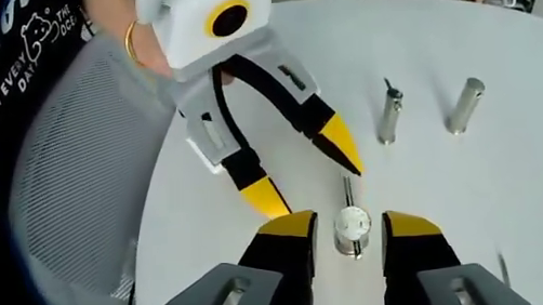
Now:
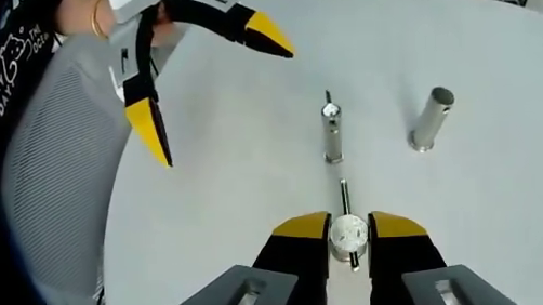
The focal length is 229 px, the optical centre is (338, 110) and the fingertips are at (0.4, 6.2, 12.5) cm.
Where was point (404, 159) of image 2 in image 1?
[442, 140]
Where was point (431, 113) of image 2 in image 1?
[464, 99]
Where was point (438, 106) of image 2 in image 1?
[472, 92]
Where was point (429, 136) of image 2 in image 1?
[463, 121]
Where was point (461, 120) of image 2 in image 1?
[485, 111]
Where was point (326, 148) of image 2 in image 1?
[380, 129]
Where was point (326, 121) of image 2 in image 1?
[389, 102]
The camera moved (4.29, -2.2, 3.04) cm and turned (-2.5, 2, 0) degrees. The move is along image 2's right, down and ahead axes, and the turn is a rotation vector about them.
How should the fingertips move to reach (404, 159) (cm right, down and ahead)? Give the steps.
In image 1: (442, 140)
Lens distortion: small
Corrected for the turn = (442, 140) rotated by (2.5, -2, 0) degrees = (432, 130)
Parallax in y = 130 - 159 = -29 px
Pixels from centre = 130 - 110 = 20 px
Depth = (focal length × move down - pixels from centre × move ahead) / parallax = (229 × (-2.2) - 20 × 3.04) / (-29) = (-503.8 - 60.8) / (-29) = -564.6 / (-29) = 19.5 cm
Right of the camera ≈ 5.8 cm
Down from the camera ≈ 4.3 cm
From the fingertips = (right, down, depth) - fingertips = (5.8, 4.3, 19.5) - (0.4, 6.2, 12.5) = (5.4, -1.9, 7.0) cm
Between the fingers? no
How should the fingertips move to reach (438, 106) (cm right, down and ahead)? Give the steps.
In image 1: (472, 92)
Lens distortion: too large to triangulate
Depth by eye ≈ 15.9 cm
Right of the camera ≈ 7.4 cm
Down from the camera ≈ -0.3 cm
From the fingertips = (right, down, depth) - fingertips = (7.4, -0.3, 15.9) - (0.4, 6.2, 12.5) = (7.0, -6.5, 3.4) cm
Between the fingers? no
